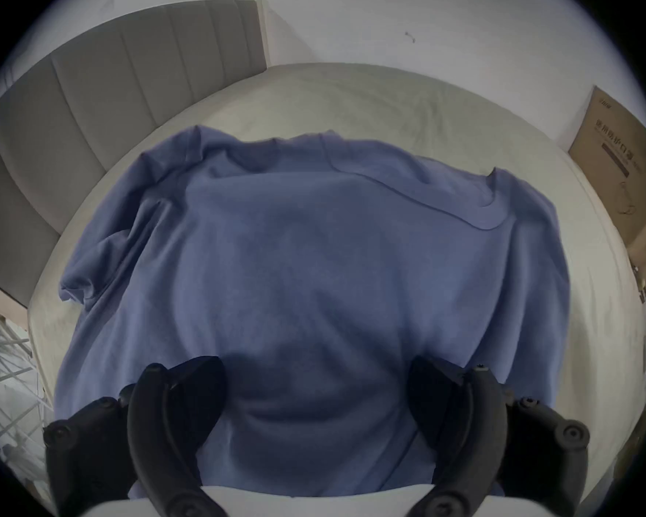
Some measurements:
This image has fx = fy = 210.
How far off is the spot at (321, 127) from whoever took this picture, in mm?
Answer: 184
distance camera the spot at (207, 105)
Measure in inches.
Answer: 10.9
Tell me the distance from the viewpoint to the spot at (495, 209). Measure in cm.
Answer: 12.5
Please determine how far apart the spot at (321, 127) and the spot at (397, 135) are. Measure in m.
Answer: 0.075
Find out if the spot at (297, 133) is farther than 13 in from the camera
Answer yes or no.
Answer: No
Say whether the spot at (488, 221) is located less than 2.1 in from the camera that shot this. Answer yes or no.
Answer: No
